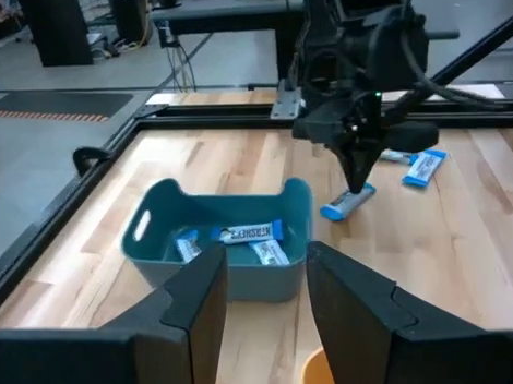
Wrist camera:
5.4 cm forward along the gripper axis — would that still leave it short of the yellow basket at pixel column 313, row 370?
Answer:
yep
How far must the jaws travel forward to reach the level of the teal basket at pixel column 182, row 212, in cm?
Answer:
34.7 cm
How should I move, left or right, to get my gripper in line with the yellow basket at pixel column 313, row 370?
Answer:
right
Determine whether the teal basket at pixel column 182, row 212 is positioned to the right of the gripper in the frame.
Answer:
nope
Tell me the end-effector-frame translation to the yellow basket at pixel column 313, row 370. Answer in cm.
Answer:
right: 4.7 cm; down: 15.6 cm; forward: 10.4 cm
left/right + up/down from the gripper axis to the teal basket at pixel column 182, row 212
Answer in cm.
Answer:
left: 8.3 cm; down: 13.2 cm
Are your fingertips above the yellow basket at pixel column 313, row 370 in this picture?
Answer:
yep
